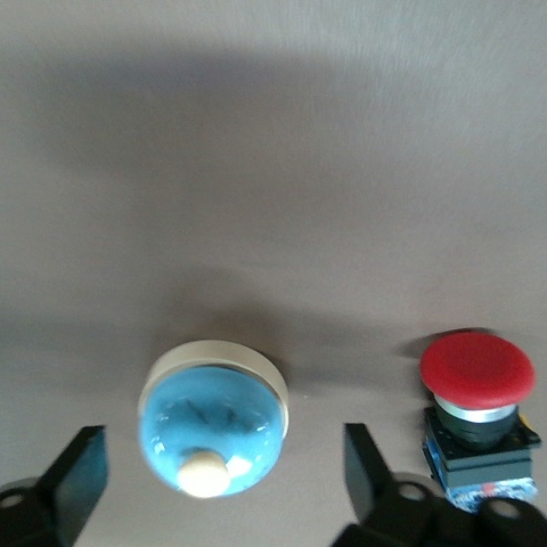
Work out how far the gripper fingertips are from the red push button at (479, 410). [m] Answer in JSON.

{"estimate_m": 0.092}

